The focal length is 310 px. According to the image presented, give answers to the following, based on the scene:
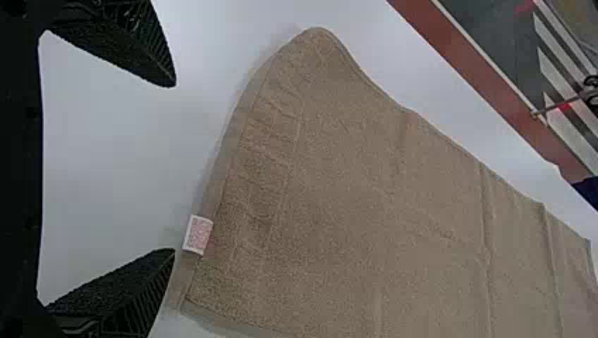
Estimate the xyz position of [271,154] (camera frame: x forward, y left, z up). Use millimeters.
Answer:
(303, 27, 13)

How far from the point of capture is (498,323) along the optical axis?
16.13 inches

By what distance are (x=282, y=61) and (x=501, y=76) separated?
341.5cm

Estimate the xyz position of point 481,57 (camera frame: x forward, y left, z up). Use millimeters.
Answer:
(2903, -1749, 1064)

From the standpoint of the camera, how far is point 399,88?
465mm

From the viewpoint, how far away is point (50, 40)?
0.23m

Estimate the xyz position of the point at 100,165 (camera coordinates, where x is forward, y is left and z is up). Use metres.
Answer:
(0.223, 0.146, 0.002)

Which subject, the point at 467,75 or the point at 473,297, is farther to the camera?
the point at 467,75

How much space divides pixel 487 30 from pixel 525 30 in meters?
1.30

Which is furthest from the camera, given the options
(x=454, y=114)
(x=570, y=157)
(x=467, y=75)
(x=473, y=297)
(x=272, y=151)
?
(x=570, y=157)

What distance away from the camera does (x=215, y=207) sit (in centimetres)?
25.4

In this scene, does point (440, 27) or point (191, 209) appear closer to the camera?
point (191, 209)

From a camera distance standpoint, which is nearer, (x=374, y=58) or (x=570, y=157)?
(x=374, y=58)

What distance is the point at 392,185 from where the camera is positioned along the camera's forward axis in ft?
1.26

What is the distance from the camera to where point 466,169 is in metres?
0.49

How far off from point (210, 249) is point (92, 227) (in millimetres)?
83

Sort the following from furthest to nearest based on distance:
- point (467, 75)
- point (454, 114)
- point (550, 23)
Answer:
1. point (550, 23)
2. point (467, 75)
3. point (454, 114)

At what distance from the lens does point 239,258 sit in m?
0.25

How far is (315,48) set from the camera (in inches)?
15.32

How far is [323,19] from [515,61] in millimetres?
3939

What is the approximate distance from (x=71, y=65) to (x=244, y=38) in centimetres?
16.6

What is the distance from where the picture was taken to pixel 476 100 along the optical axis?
0.59 m

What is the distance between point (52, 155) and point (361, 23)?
1.408 ft
